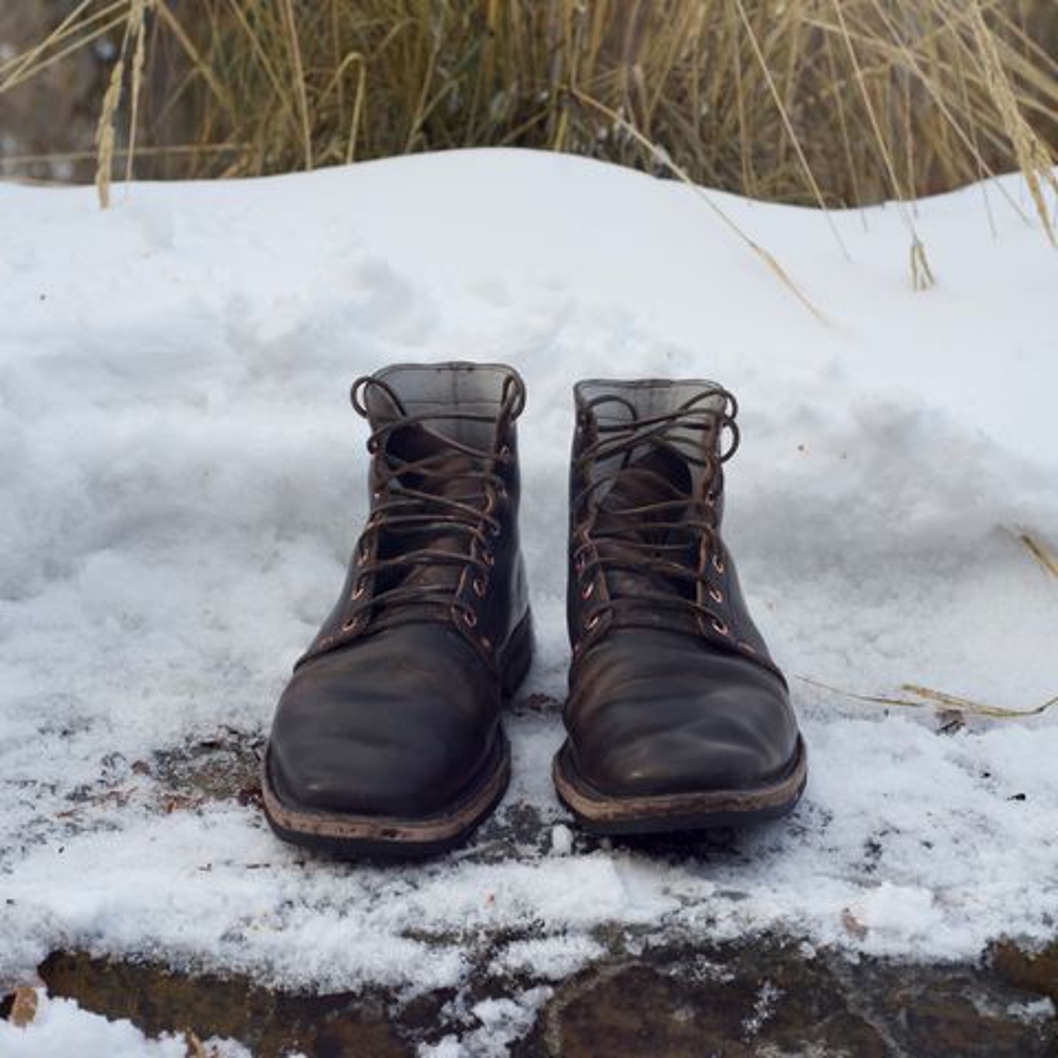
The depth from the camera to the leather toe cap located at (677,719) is 93.0 centimeters.
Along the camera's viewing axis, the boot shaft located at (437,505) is 105.4 centimeters out.
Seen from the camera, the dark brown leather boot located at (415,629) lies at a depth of 99.5 centimeters.
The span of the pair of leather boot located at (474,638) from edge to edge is 26.1 centimeters.
